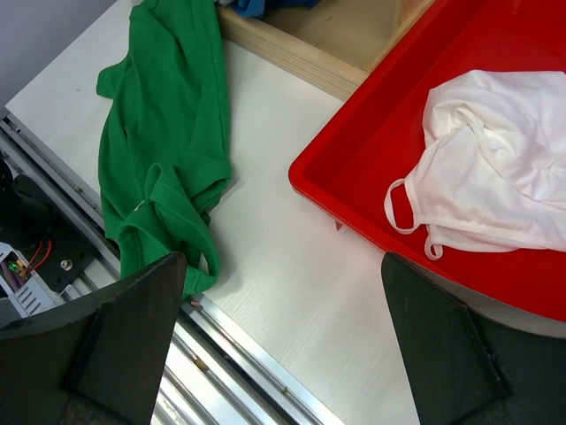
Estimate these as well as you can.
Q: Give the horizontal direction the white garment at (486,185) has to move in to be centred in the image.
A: Left.
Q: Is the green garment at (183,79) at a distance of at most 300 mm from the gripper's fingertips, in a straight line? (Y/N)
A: N.
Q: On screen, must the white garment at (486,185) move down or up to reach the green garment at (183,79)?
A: Up.
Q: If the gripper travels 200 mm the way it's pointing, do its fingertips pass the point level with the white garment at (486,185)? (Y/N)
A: Y.
